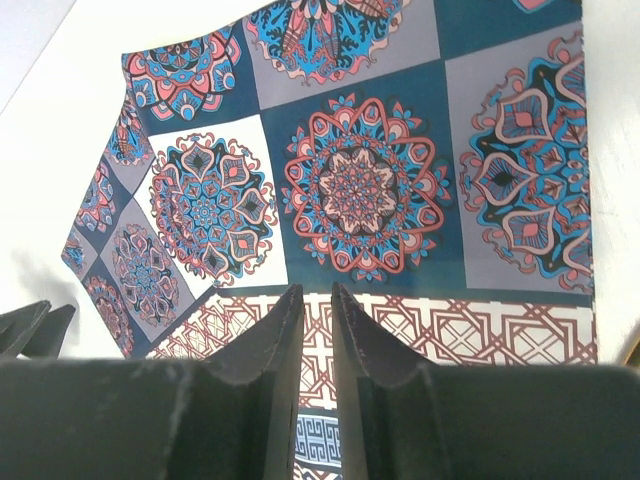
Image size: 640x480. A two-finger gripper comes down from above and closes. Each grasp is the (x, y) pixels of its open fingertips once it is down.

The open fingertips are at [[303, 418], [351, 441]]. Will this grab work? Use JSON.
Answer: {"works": true}

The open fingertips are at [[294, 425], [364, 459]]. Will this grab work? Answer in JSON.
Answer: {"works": true}

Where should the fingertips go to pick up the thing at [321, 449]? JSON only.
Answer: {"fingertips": [[306, 424], [350, 444]]}

